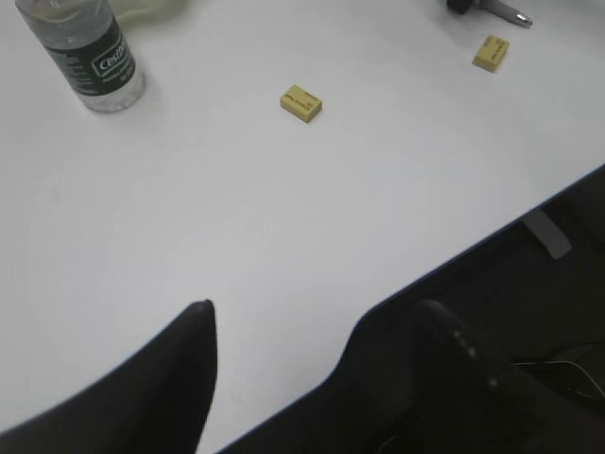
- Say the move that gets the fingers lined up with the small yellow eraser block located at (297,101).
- 0.4 inches to the left, 0.8 inches up
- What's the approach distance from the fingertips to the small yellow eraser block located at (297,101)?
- ~12.2 inches
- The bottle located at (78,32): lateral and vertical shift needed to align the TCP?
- 6.5 inches to the left, 2.9 inches up
